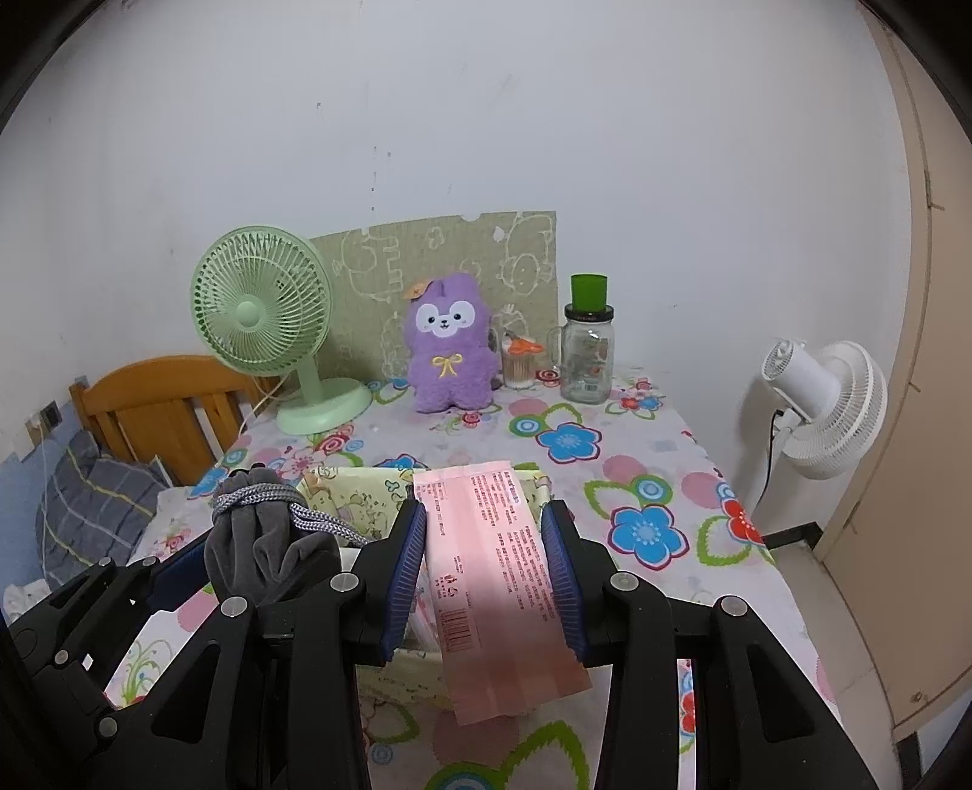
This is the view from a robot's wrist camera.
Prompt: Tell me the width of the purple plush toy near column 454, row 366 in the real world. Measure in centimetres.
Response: 12.4 cm

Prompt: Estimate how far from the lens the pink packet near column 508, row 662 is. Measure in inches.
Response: 3.7 in

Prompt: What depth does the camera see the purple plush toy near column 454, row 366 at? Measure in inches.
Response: 21.7 in

